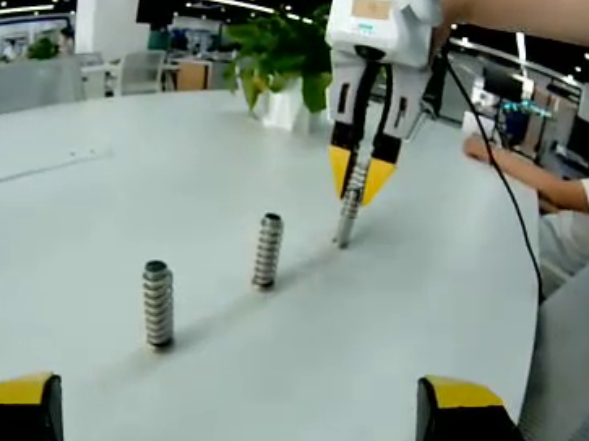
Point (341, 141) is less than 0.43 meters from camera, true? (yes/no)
yes
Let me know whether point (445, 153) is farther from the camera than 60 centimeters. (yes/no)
yes
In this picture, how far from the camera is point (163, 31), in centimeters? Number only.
331.2
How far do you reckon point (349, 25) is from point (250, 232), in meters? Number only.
0.201
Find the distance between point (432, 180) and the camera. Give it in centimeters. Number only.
60.4
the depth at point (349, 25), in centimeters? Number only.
19.6
